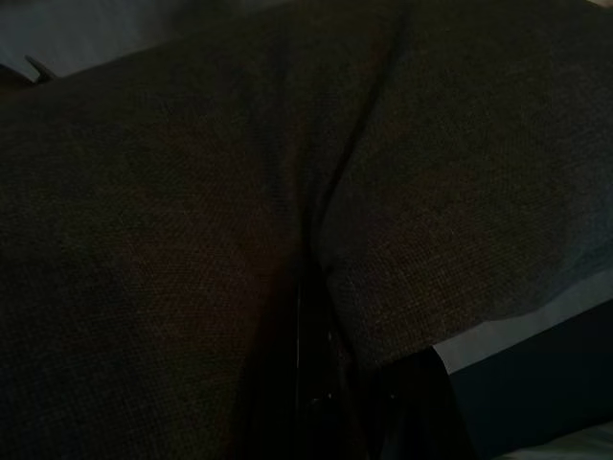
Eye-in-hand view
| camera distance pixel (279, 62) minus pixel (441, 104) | 2.2 centimetres |
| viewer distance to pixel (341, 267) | 7.6 centimetres |
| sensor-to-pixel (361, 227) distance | 7.8 centimetres |
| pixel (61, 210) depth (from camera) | 7.7 centimetres |
